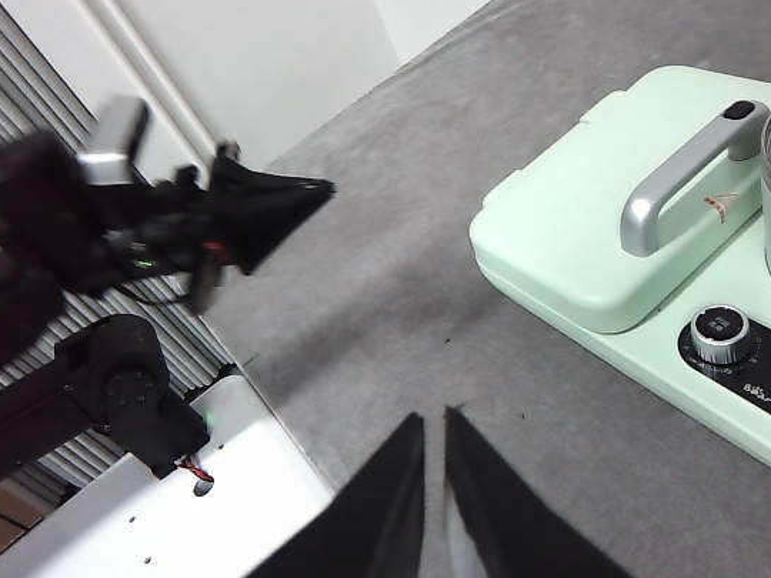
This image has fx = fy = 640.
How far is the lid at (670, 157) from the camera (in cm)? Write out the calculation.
Physical size ≈ 25.0 cm
Edges: (518, 301), (753, 79)
Apparent size = √((753 − 518)² + (301 − 79)²) = 323 px
Distance from the camera = focal length × physical size ÷ apparent size = 640 × 25.0 ÷ 323 = 49.5 cm
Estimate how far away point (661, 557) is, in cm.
38.7
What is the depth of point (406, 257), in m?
0.665
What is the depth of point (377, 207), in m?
0.744
